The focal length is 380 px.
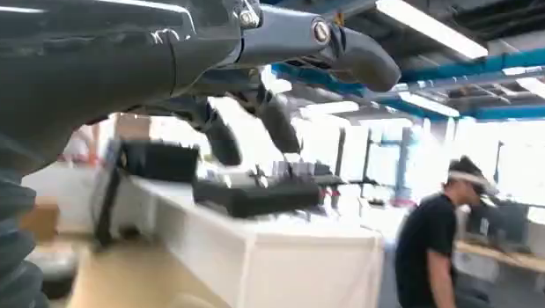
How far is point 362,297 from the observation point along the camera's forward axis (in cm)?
45.9

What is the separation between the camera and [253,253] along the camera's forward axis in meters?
0.40

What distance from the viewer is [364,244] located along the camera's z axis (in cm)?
46.5

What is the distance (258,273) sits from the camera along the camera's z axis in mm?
400

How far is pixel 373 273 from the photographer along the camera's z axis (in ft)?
1.54
